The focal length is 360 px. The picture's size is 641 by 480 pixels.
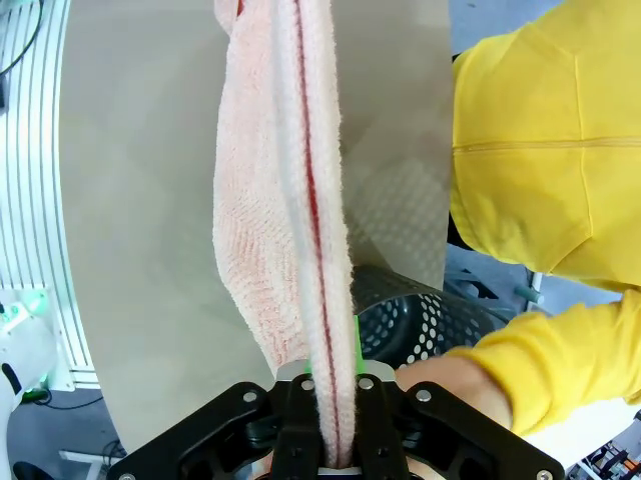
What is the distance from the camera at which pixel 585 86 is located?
0.297 meters

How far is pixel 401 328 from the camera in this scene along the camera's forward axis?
585 mm

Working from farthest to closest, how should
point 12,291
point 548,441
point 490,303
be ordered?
point 490,303 → point 548,441 → point 12,291

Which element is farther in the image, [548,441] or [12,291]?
[548,441]

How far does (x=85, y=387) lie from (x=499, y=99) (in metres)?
0.940

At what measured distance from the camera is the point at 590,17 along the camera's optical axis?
268mm

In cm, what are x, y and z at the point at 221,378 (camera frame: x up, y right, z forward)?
(-21.4, -16.2, 54.9)

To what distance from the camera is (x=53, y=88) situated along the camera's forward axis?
0.497 metres

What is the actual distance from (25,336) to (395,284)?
685 mm

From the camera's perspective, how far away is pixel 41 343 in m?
0.561

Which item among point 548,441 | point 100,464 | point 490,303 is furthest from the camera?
point 100,464

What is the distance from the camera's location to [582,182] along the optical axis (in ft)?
1.073

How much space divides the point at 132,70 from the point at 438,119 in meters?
0.460

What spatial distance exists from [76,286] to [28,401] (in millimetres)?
355

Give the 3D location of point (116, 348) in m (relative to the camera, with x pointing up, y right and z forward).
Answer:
(-0.162, -0.327, 0.500)

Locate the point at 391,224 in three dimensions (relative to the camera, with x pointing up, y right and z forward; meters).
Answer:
(0.035, 0.106, 0.547)

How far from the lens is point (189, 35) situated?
41.9 cm

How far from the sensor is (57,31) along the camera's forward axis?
1.533 feet

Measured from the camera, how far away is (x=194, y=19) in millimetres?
414

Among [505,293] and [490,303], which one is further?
[505,293]

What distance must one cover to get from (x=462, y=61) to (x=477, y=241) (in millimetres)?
316

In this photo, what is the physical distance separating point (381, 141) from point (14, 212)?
697 mm

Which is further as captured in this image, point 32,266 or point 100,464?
point 100,464
